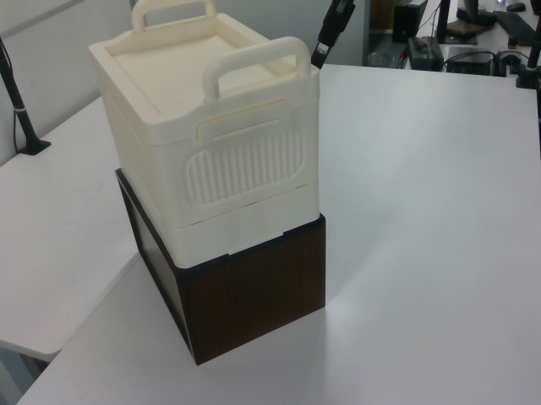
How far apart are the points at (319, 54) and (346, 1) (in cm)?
8.9
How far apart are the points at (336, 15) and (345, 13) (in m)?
0.01
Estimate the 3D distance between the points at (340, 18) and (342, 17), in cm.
0.4
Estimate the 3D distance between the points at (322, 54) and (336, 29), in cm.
5.4
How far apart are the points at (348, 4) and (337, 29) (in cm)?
3.7
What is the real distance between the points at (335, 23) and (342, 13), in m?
0.02
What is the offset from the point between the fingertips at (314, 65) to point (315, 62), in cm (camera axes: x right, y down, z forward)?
0.0, -0.2, -1.4
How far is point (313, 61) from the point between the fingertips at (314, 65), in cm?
1.4
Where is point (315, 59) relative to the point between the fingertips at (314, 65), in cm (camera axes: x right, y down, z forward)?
0.0, -0.5, -1.6
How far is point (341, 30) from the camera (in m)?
0.79
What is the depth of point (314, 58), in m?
0.81
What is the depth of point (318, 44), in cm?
80.6
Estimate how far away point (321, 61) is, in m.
0.81
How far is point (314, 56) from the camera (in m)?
0.81
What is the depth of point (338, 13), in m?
0.74
